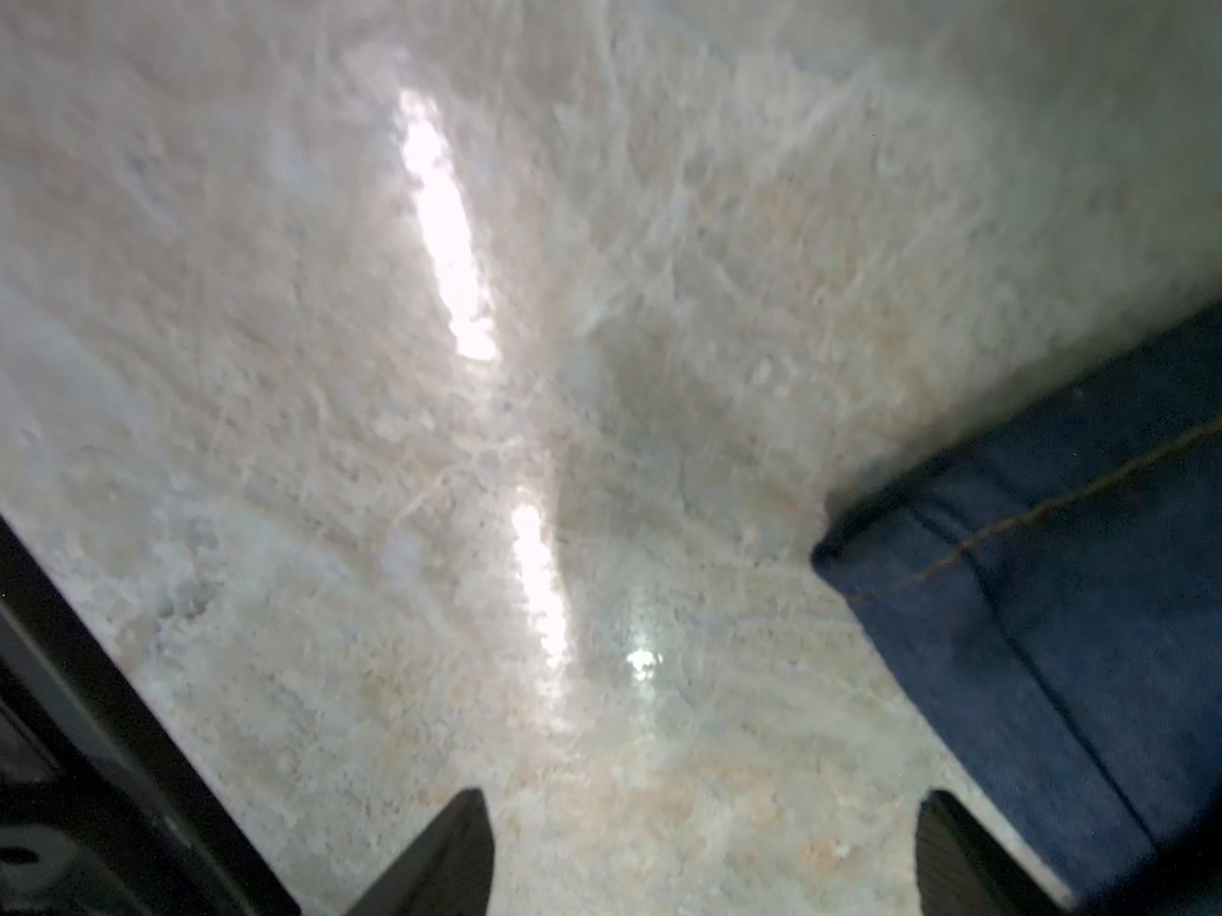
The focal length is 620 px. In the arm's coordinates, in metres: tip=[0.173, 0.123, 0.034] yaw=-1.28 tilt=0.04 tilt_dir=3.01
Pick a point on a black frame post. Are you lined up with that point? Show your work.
Black frame post: pixel (20, 611)
Going straight down, the gripper lands at: (706, 677)
Gap right in the picture: about -0.129 m
Gap up in the picture: about 0.012 m
Picture right, in the arm's axes = (cos(yaw), sin(yaw)) = (cos(-1.28), sin(-1.28)) = (0.287, -0.958)
Picture up, in the arm's axes = (-sin(yaw), cos(yaw)) = (0.958, 0.287)
Move = gap right * picture right + gap up * picture up = -0.129 * (0.287, -0.958) + 0.012 * (0.958, 0.287) = (-0.026, 0.127) m
Goal = tip + move = (0.173, 0.123) + (-0.026, 0.127) = (0.147, 0.250) m
Length of the move = sqrt((-0.026)^2 + 0.127^2) = 0.130 m
Lined up (within 0.02 m)? 0.130 >= 0.02, so no
